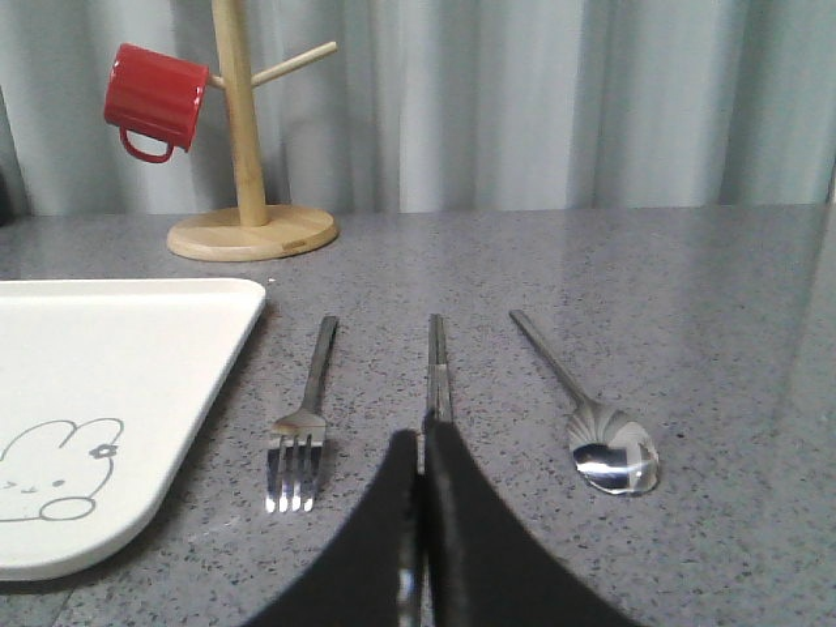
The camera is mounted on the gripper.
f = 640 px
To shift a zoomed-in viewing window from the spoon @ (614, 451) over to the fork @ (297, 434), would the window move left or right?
left

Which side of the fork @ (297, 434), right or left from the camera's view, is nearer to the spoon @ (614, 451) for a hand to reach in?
right

